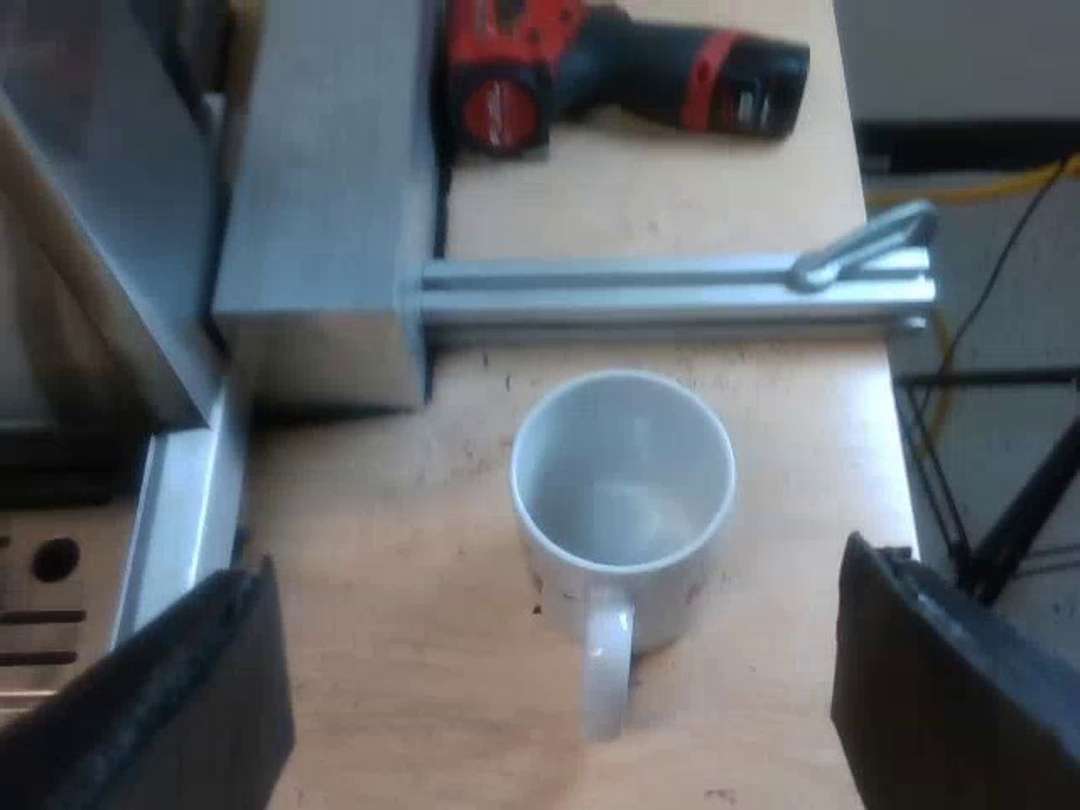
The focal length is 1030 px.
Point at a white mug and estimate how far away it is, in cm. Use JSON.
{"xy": [625, 490], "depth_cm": 44.8}
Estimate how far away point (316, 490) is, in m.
0.476
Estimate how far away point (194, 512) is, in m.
0.413
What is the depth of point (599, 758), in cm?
41.2
